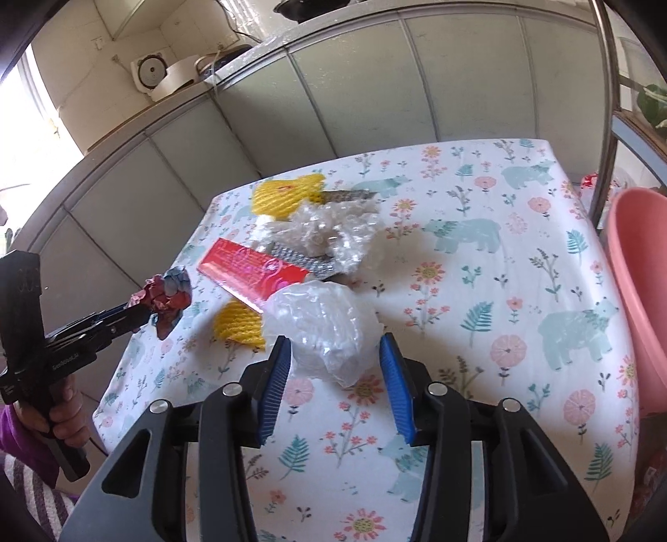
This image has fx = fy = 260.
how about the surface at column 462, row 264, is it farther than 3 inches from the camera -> yes
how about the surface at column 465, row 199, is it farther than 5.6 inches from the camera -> yes
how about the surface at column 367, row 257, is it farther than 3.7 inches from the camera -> yes
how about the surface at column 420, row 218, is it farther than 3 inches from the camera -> yes
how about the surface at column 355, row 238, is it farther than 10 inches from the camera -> no
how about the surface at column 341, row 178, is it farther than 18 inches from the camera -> no
